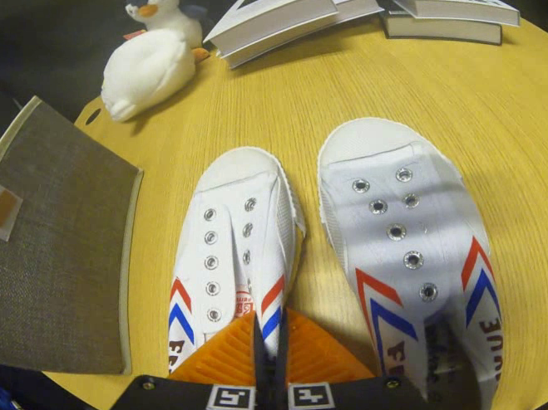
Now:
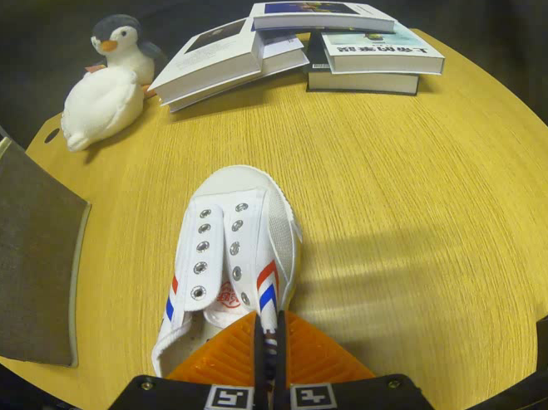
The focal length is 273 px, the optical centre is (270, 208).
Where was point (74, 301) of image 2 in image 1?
[124, 293]
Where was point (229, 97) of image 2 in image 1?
[299, 46]
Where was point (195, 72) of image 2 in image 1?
[257, 17]
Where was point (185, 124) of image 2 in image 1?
[252, 77]
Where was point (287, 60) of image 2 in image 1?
[358, 7]
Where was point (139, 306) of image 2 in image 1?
hidden
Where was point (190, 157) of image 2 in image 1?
[266, 108]
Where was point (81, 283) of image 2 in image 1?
[134, 270]
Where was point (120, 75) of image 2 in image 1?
[165, 36]
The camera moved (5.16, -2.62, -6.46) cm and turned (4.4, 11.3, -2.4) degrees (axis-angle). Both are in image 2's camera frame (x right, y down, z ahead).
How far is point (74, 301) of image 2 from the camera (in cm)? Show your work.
Match in image 1: (124, 293)
Lens distortion: too large to triangulate
Estimated depth: about 26.3 cm
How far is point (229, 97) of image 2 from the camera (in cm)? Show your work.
Match in image 1: (299, 46)
Lens distortion: too large to triangulate
Estimated depth: about 39.1 cm
